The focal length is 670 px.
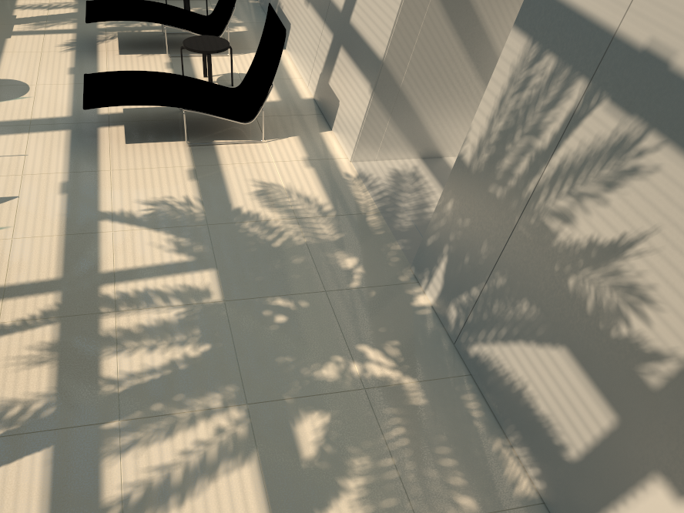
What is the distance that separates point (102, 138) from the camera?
24.3 ft

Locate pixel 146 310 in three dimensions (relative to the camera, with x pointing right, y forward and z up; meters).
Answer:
(-1.49, 5.10, -0.41)

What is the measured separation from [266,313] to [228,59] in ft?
18.0

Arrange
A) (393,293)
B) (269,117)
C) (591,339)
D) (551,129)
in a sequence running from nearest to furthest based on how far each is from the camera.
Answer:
(591,339)
(551,129)
(393,293)
(269,117)

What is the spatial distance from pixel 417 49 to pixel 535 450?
14.1 ft

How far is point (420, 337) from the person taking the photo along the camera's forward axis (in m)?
5.09

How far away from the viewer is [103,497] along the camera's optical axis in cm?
367

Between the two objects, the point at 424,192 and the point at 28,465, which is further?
the point at 424,192

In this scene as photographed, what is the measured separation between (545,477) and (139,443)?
98.5 inches

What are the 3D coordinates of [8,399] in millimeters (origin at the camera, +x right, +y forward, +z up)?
(-2169, 4241, -921)

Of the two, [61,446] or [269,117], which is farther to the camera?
[269,117]

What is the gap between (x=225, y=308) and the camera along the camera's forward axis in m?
5.21

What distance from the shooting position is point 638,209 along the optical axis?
11.8 feet

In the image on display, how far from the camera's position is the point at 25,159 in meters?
6.91

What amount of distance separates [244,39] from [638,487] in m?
8.74

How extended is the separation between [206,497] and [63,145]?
15.7 feet

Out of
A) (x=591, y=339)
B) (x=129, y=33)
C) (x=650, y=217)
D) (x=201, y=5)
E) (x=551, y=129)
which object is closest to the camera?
(x=650, y=217)

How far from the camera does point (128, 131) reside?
7.60 meters

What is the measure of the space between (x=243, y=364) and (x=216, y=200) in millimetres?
2298

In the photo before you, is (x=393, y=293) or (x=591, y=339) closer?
(x=591, y=339)

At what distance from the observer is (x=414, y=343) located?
16.5 ft

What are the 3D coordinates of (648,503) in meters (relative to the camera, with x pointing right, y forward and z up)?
(1.52, 3.21, -1.22)

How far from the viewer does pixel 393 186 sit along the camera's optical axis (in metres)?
7.03
